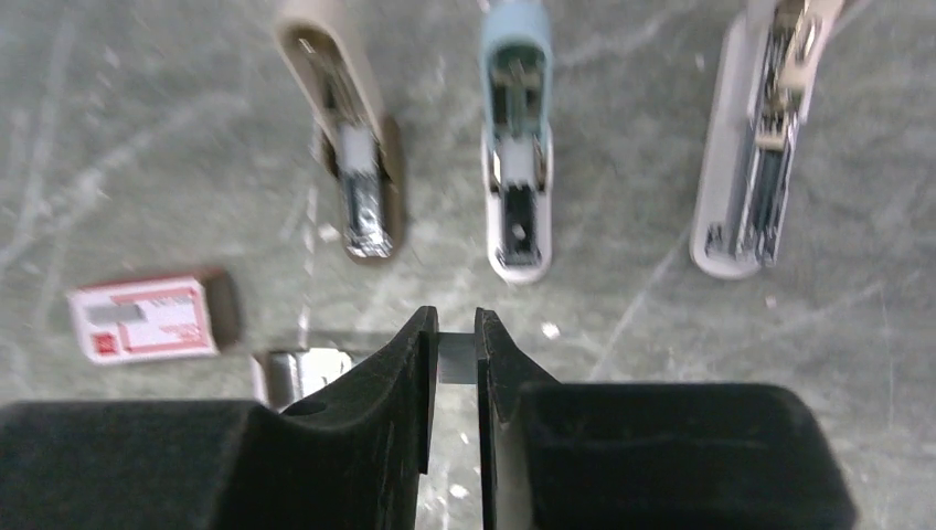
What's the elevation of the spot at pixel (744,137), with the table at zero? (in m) ~0.022 m
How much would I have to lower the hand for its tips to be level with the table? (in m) ~0.073 m
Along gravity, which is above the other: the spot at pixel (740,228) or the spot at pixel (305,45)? The spot at pixel (305,45)
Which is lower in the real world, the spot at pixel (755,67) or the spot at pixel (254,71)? The spot at pixel (254,71)
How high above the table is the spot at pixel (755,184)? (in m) ~0.027 m
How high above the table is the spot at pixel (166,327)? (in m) ~0.016 m
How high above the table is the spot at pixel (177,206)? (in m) ~0.000 m
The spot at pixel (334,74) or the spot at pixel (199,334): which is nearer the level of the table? The spot at pixel (199,334)
